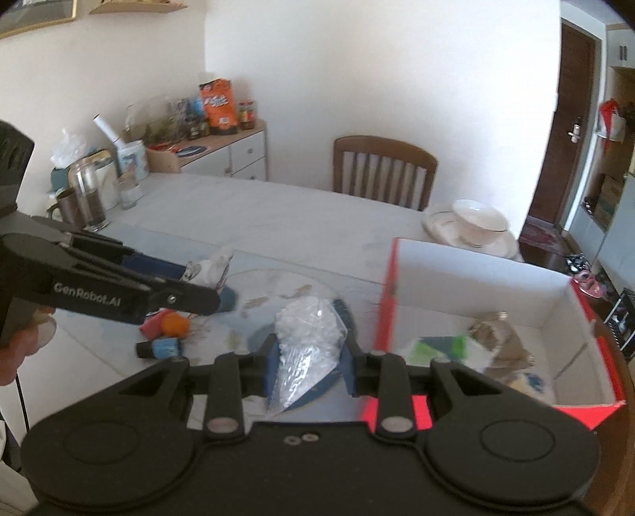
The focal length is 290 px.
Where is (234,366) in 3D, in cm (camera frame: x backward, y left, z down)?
(-8.8, 2.4, 3.0)

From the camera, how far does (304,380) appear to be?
133mm

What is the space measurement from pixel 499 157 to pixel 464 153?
0.163m

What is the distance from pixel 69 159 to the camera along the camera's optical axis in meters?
0.595

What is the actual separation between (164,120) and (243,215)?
0.756 m

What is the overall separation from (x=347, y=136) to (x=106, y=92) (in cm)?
98.9

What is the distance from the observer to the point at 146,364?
31.8cm

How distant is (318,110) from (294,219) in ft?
2.760

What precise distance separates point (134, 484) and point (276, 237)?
20.85 inches

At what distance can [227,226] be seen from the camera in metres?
0.585

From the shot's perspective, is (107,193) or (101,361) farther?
(107,193)

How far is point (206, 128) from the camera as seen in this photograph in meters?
1.179

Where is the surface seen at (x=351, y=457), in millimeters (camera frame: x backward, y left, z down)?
(-47, -8, 35)

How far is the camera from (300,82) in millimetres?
1121

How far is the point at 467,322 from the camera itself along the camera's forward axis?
381mm

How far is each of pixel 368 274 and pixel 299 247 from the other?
0.443 feet

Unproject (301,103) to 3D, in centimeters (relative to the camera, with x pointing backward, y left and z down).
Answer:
(-118.3, 4.4, -76.5)

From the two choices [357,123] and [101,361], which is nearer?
[101,361]

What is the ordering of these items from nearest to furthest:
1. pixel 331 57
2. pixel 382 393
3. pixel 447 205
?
1. pixel 382 393
2. pixel 447 205
3. pixel 331 57

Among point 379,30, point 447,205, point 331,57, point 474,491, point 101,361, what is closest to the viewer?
point 474,491

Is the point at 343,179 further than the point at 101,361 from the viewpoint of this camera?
Yes

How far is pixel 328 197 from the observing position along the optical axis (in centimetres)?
69.5

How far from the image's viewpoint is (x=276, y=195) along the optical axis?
702 mm
